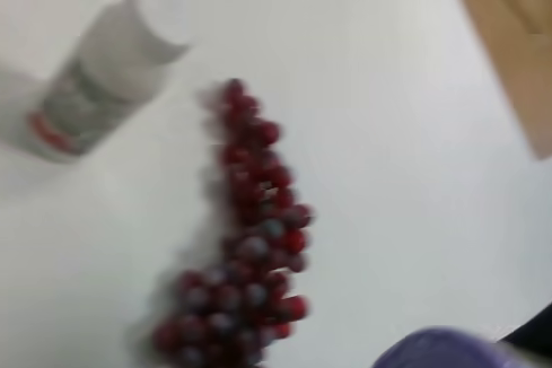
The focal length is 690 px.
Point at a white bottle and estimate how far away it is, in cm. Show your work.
Pixel: (115, 72)
Endpoints: (74, 51), (148, 101)
Apparent size = sqrt((148 - 74)**2 + (101 - 51)**2) = 89 px
Actual size ~ 4.9 cm
Depth = focal length * actual size / apparent size = 690 * 4.9 / 89 = 38.0 cm
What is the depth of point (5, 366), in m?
0.412
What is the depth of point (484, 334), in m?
0.700
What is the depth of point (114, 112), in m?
0.409
